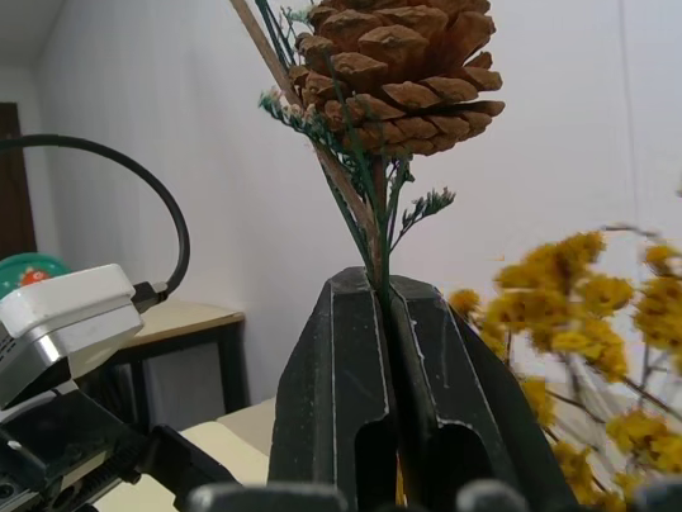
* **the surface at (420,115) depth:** 9.4 cm
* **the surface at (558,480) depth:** 5.9 cm
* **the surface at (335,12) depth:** 9.3 cm
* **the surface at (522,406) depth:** 6.5 cm
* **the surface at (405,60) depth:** 9.0 cm
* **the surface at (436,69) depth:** 9.4 cm
